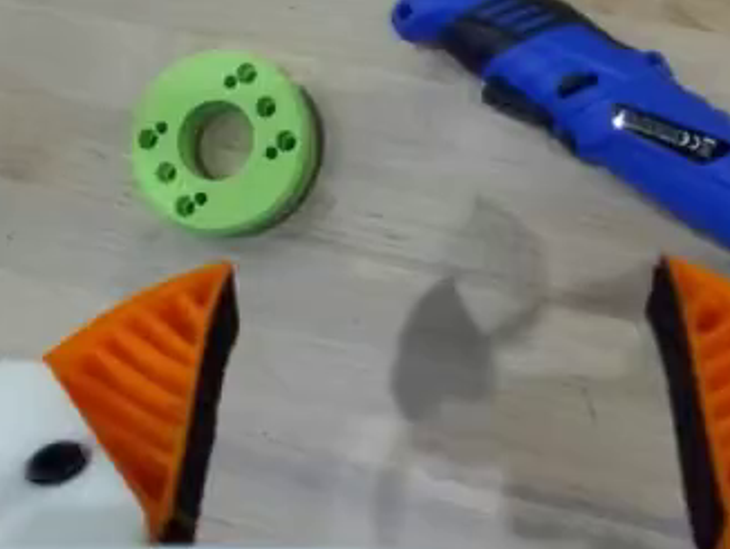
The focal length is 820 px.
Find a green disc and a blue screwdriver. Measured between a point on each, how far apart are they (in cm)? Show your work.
Green disc: pixel (218, 84), depth ~ 38.9 cm
Blue screwdriver: pixel (594, 88), depth ~ 34.2 cm
Offset across the image ~ 17.0 cm
Depth offset = 38.9 - 34.2 = 4.7 cm
Straight-line distance = sqrt(offset across the image**2 + depth offset**2) = sqrt(17.0**2 + 4.7**2) = 17.6 cm
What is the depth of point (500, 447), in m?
0.38
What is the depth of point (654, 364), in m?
0.37
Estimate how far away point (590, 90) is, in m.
0.34
